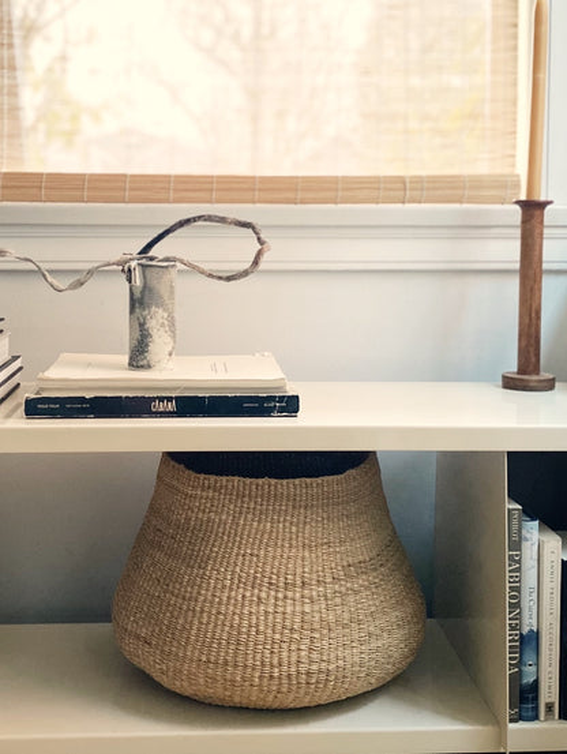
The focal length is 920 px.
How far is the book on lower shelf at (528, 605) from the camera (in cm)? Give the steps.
Endpoints: (528, 517), (528, 722)
Real size ≈ 21.7 cm
Size in the image = 722 − 517 = 205 px
Distance from the camera = focal length × real size ÷ size in the image = 920 × 21.7 ÷ 205 = 97.4 cm
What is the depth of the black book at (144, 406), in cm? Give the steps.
Endpoints: (24, 408), (299, 405)
Real size ≈ 28.3 cm
Size in the image = √((299 − 24)² + (408 − 405)²) = 275 px
Distance from the camera = focal length × real size ÷ size in the image = 920 × 28.3 ÷ 275 = 94.7 cm
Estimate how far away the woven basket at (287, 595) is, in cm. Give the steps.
Endpoints: (112, 604), (424, 602)
Real size ≈ 32.8 cm
Size in the image = √((424 − 112)² + (604 − 602)²) = 312 px
Distance from the camera = focal length × real size ÷ size in the image = 920 × 32.8 ÷ 312 = 96.7 cm
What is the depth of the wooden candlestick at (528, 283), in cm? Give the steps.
Endpoints: (528, 198), (528, 391)
Real size ≈ 24.5 cm
Size in the image = 391 − 198 = 193 px
Distance from the camera = focal length × real size ÷ size in the image = 920 × 24.5 ÷ 193 = 116.8 cm
